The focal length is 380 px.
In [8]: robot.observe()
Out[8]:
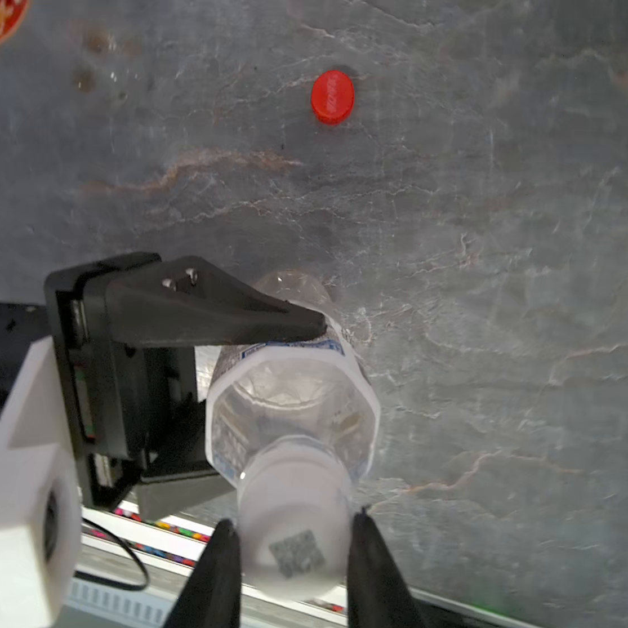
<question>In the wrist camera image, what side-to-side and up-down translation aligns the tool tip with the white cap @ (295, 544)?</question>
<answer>Right by 0.1 cm and up by 0.8 cm</answer>
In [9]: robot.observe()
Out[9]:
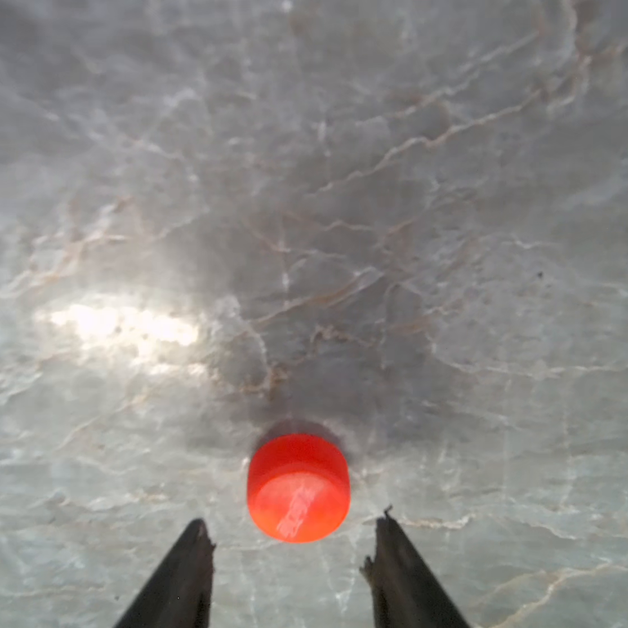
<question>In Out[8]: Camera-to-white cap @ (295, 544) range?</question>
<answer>8.7 cm</answer>
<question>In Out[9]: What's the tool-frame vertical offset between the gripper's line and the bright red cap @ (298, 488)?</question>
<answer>Up by 0.8 cm</answer>
